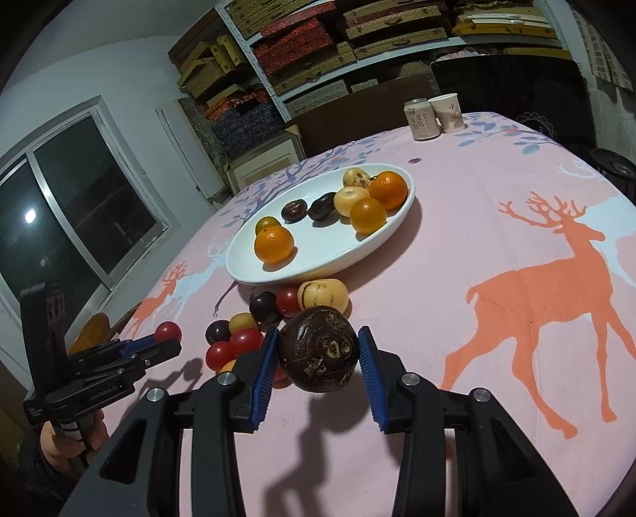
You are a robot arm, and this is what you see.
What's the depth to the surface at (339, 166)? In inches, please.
20.7
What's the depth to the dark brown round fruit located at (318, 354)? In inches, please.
4.1
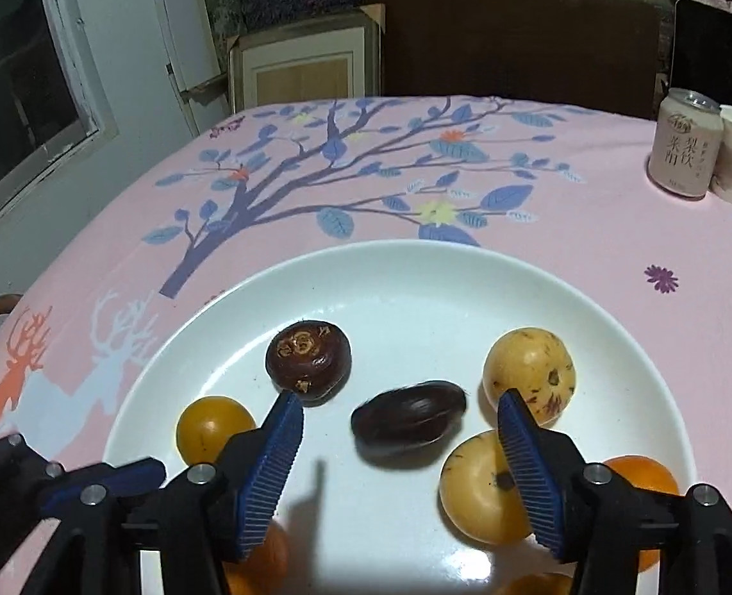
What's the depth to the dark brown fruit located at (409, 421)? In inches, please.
5.6
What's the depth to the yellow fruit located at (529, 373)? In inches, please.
5.5
